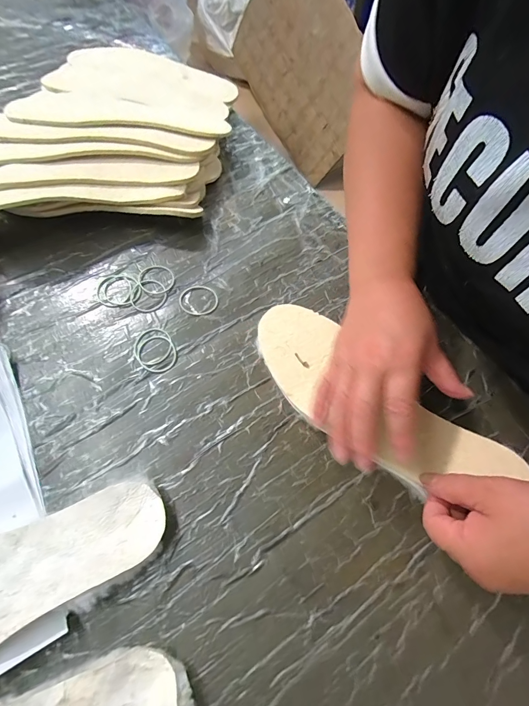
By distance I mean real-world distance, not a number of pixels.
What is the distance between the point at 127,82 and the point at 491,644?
76.7 cm

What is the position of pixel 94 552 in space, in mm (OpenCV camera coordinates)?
(-135, 159, 273)

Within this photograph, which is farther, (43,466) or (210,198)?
(210,198)

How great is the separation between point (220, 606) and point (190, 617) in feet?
0.079

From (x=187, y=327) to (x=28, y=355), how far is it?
165 millimetres

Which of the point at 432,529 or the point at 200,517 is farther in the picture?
the point at 200,517

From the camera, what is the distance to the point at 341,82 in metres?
1.378

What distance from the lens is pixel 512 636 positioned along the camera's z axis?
0.269 metres

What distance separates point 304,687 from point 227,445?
191 mm

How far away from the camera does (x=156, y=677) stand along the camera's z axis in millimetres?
243

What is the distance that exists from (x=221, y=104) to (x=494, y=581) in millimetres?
634

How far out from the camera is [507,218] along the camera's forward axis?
21.8 centimetres

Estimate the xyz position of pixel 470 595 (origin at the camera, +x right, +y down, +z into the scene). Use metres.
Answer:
(0.170, 0.201, 0.281)

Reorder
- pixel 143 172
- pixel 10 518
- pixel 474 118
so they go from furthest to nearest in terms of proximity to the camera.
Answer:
pixel 143 172 → pixel 10 518 → pixel 474 118

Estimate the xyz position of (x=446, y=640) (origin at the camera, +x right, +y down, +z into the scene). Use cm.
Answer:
(14.4, 22.7, 26.8)

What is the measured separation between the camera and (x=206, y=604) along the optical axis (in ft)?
0.906

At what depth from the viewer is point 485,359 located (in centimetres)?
36.5

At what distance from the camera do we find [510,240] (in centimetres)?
22.4

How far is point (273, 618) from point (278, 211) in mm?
433

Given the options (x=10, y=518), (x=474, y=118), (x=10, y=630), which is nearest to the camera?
(x=474, y=118)

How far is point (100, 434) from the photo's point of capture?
33.0 cm

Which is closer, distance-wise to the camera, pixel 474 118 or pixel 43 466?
pixel 474 118

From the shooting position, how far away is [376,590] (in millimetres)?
282
